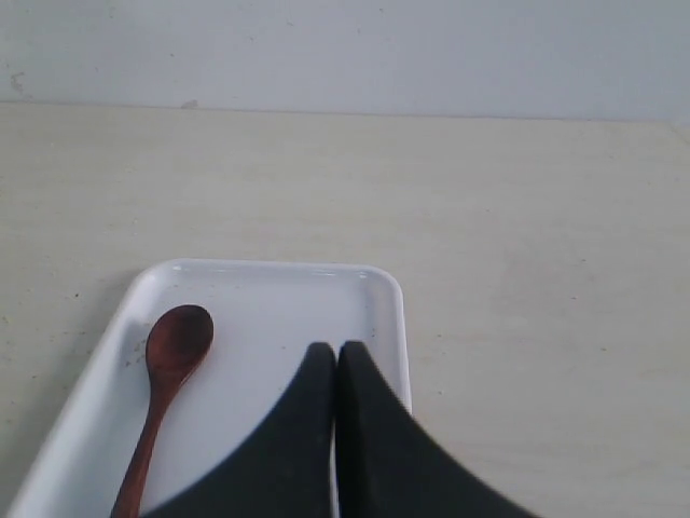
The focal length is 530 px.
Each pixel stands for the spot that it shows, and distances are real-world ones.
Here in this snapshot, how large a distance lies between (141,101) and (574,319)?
0.578 meters

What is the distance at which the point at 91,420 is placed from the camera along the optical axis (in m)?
0.315

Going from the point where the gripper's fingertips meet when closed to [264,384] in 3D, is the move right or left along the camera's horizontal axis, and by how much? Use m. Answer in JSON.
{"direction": "left", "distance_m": 0.050}

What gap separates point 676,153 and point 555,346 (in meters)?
0.400

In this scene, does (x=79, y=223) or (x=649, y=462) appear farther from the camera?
(x=79, y=223)

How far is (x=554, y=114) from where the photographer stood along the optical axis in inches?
27.82

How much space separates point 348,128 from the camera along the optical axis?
678mm

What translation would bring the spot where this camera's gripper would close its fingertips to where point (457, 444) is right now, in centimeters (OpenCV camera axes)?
(6.6, 8.7, 18.8)

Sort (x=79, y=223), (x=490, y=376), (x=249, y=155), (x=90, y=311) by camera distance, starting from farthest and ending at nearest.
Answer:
(x=249, y=155)
(x=79, y=223)
(x=90, y=311)
(x=490, y=376)

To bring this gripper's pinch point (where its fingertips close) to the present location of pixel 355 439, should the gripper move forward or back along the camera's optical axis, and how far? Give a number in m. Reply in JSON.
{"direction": "back", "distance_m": 0.032}

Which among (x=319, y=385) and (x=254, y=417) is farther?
(x=254, y=417)

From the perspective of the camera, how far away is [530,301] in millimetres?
411

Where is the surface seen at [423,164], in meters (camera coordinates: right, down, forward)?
(0.090, -0.083, 0.600)

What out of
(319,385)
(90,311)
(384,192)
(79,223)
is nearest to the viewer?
(319,385)

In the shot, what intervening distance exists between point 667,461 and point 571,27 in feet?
1.659

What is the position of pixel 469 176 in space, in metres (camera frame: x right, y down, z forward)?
(0.137, -0.067, 0.578)

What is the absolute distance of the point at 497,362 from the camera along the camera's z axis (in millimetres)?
360

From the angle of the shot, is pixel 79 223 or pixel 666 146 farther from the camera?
pixel 666 146

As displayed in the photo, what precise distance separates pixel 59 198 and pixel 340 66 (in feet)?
1.157

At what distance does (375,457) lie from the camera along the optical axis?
7.3 centimetres

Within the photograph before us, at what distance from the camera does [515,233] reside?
487 millimetres

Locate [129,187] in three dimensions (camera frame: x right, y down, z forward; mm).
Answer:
(-217, -52, 543)

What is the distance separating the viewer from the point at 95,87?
0.683 meters

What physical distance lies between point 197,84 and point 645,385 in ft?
1.917

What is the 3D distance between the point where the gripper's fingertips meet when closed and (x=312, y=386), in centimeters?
2.8

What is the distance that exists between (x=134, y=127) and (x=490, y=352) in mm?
513

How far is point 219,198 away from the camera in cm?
52.9
